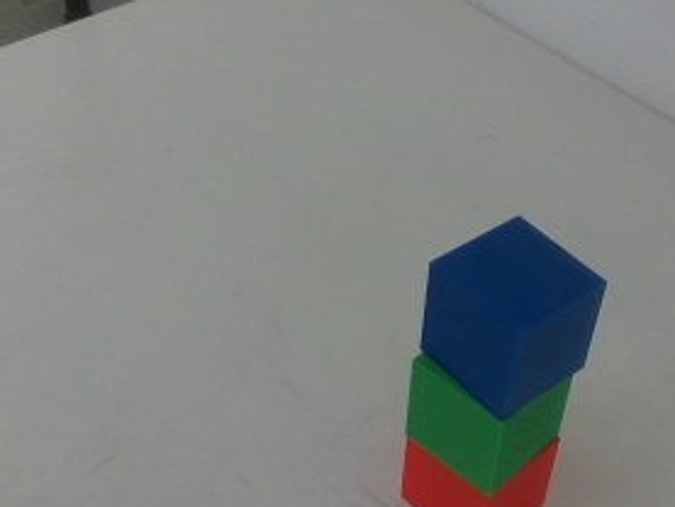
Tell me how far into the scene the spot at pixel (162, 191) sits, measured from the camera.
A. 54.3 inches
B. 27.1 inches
B. 27.1 inches
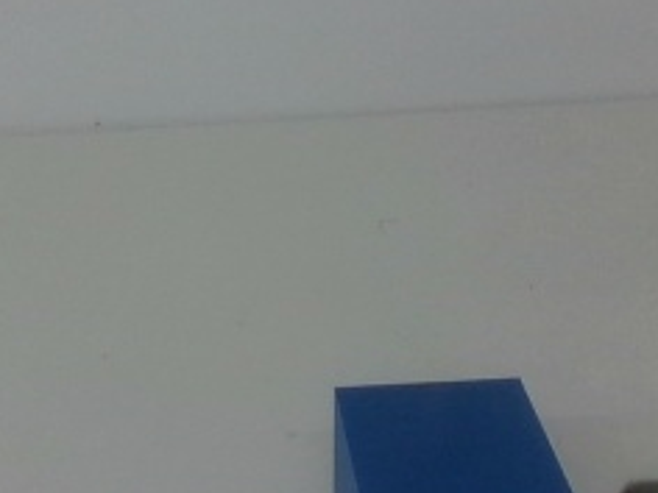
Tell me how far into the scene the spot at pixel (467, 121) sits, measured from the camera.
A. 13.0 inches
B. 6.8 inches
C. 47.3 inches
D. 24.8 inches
D. 24.8 inches
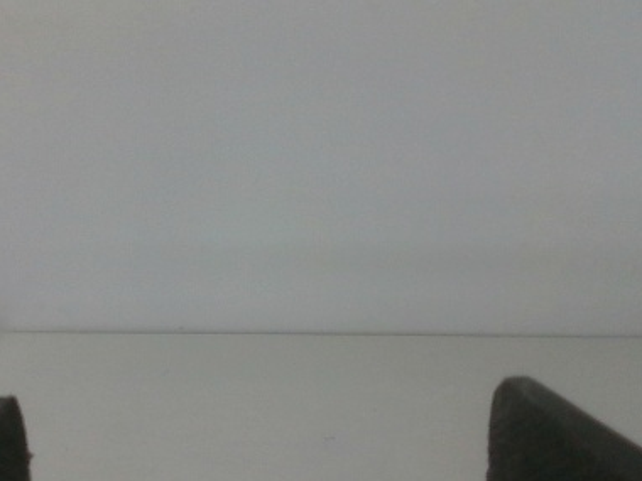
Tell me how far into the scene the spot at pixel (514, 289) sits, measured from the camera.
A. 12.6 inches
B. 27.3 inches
B. 27.3 inches
